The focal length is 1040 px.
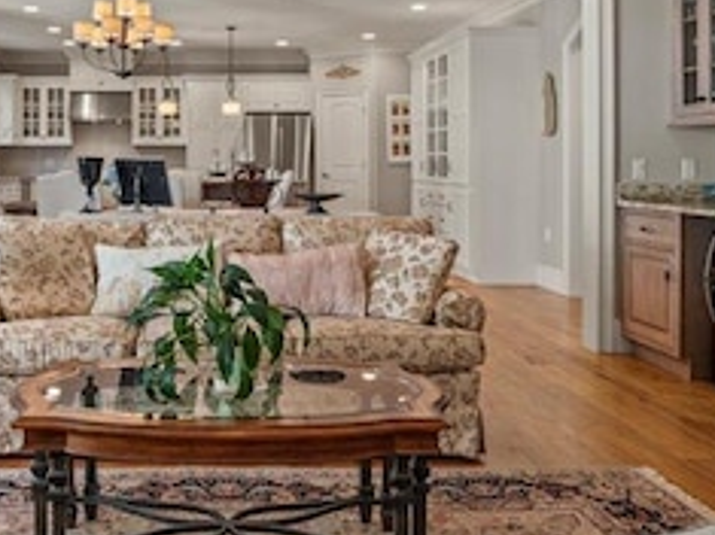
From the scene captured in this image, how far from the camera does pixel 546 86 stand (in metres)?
9.10

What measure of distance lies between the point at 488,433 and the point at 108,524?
1814 mm

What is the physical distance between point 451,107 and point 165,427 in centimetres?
807

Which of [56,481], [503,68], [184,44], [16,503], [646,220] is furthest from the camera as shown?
[184,44]

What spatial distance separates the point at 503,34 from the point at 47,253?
20.7 feet

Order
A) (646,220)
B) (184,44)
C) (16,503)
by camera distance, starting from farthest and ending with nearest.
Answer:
(184,44), (646,220), (16,503)

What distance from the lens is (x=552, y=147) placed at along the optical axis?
942cm

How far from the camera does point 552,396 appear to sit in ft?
17.1

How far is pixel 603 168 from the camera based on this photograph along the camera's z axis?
6268 millimetres

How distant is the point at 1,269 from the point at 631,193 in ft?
11.7

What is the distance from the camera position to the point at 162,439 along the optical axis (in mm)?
2605

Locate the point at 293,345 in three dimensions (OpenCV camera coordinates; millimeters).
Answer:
(-239, 269, 3779)

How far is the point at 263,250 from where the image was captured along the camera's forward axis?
4.50 metres

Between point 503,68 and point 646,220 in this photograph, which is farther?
point 503,68

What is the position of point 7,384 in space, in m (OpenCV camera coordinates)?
(-1.29, 0.43, 3.77)

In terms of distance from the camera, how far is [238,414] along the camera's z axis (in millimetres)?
2701

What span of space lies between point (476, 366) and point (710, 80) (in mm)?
2585

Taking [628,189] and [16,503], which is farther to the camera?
[628,189]

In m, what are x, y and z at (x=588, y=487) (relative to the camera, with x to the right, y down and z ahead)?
(0.76, 0.73, 3.79)

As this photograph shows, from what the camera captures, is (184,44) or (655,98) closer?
(655,98)

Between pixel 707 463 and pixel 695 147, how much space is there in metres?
2.60

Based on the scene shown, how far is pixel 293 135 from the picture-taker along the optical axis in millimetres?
13277

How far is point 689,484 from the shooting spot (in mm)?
3933
